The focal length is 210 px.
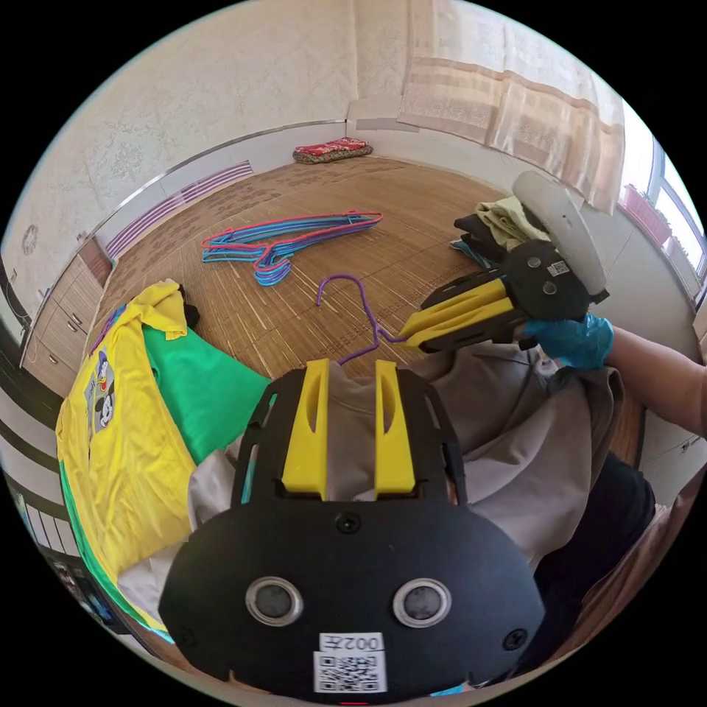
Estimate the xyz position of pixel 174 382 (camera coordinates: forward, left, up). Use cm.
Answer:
(22.8, 26.0, -3.4)

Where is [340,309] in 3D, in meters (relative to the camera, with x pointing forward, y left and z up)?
(0.328, 0.026, 0.080)

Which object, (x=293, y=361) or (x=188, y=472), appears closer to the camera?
(x=188, y=472)

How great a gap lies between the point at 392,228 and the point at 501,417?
500 mm

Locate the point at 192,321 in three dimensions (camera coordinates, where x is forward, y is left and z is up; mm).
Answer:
(318, 311, 71)

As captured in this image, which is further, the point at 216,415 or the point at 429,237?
the point at 429,237

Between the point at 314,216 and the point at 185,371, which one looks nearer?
the point at 185,371

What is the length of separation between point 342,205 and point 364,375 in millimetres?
622

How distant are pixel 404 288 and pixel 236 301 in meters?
0.319

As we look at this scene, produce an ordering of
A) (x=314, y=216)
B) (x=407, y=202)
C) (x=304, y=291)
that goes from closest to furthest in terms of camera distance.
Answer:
(x=304, y=291) < (x=314, y=216) < (x=407, y=202)

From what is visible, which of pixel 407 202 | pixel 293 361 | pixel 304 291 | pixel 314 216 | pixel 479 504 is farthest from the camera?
pixel 407 202

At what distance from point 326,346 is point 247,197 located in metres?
1.078

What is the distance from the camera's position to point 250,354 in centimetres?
29.2

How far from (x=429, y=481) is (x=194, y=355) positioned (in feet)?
1.134

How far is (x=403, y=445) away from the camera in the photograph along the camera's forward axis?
2.88 inches

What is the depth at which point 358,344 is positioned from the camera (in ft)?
0.958

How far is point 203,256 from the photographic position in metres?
0.467

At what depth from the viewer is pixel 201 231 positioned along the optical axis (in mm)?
616

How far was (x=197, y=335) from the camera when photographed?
11.30 inches

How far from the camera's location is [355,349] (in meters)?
0.289

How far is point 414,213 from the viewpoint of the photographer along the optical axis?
0.538 metres

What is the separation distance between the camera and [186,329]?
10.85 inches

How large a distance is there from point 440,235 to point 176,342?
2.051ft
